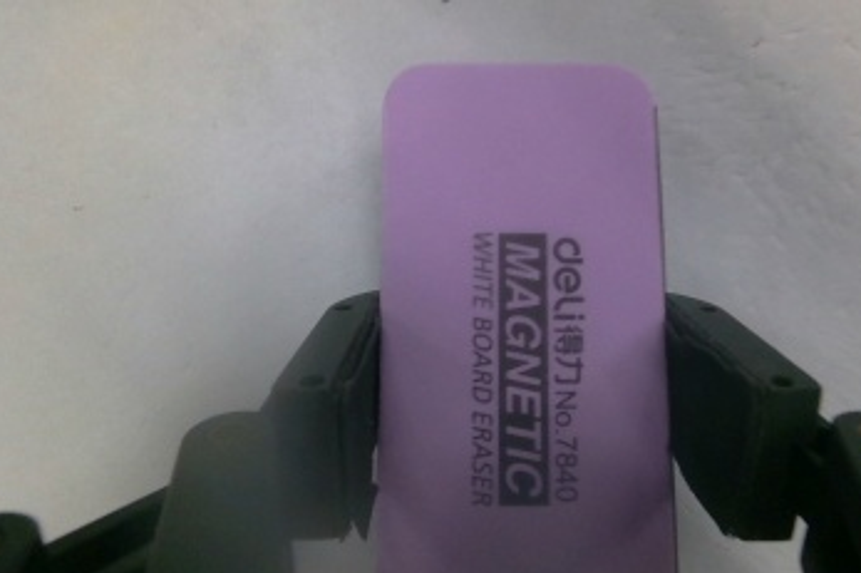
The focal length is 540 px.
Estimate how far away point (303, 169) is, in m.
0.125
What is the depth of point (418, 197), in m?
0.083
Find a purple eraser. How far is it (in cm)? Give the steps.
Position in the image: (524, 472)
Edge pixels: (383, 329), (661, 329)
Span in the image = 661 - 383 = 278 px
Real span: about 4.2 cm
Distance = focal length * real span / span in the image = 540 * 4.2 / 278 = 8.2 cm
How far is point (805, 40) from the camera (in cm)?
13.1
